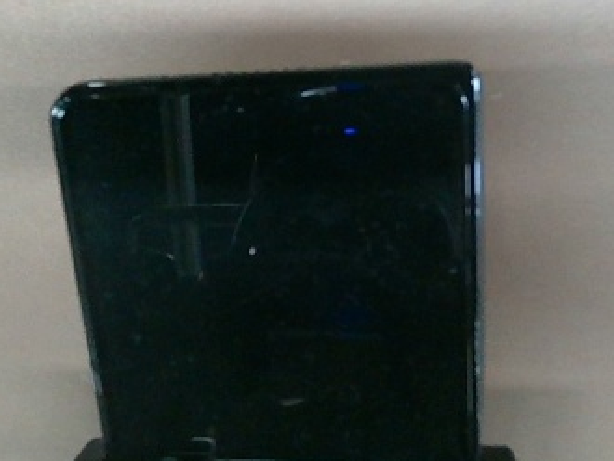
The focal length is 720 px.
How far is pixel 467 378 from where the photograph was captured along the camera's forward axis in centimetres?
12.6

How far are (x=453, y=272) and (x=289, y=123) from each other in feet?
0.121

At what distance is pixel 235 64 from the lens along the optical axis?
0.154 metres

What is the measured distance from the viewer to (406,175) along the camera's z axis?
0.380 feet

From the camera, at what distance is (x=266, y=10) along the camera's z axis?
149 millimetres

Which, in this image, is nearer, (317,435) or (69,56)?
(317,435)

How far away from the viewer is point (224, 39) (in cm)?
15.3

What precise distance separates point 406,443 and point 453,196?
47 mm

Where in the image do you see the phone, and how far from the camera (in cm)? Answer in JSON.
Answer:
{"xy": [278, 300], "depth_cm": 12.5}

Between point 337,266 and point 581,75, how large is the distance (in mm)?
69

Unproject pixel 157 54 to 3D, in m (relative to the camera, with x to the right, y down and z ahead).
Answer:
(-0.032, -0.038, 0.155)

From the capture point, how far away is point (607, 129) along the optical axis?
5.84 inches

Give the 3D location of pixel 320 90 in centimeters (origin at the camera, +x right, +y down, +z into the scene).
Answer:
(0.2, -2.2, 11.3)

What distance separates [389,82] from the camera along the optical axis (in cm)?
11.2

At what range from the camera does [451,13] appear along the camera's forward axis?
145mm

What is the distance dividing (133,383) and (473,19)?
0.097m

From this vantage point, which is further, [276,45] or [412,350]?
[276,45]

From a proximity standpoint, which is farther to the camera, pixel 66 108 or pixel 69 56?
pixel 69 56
